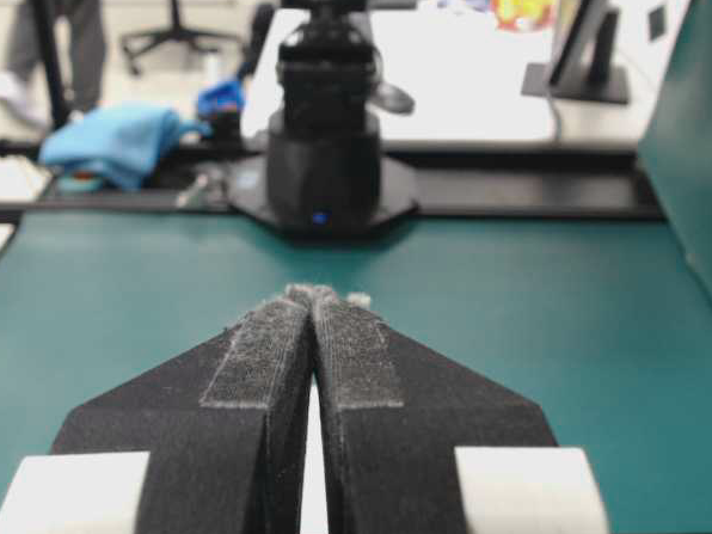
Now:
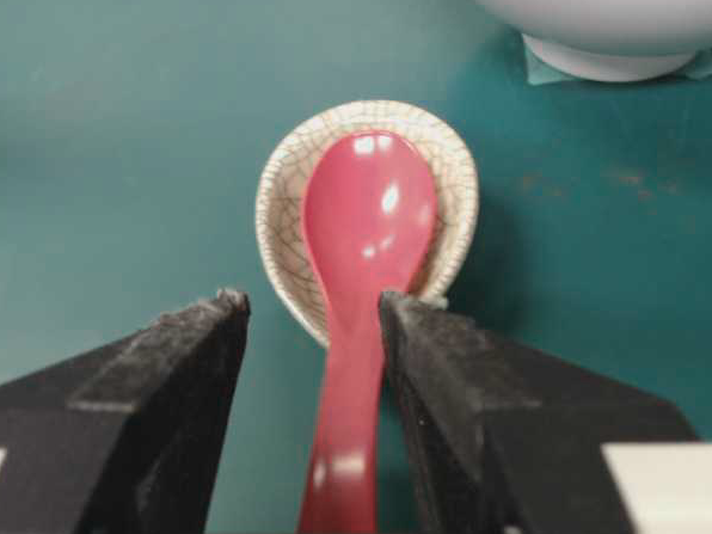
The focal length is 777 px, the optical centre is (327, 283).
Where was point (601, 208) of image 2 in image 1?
out of view
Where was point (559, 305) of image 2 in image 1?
out of view
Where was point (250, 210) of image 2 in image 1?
out of view
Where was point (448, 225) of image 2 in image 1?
out of view
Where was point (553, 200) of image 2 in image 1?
out of view
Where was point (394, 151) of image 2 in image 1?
out of view
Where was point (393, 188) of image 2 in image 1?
out of view
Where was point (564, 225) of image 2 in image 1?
out of view
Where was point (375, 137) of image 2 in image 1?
out of view
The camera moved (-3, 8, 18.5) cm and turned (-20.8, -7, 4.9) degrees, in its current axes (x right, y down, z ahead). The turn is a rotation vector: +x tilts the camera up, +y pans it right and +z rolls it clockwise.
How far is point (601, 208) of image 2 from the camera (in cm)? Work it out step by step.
Same point in image 1: out of view, so can't triangulate
Depth by eye ~ 24.1 cm
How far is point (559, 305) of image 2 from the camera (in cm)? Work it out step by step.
Same point in image 1: out of view, so can't triangulate
Depth by eye ~ 22.1 cm
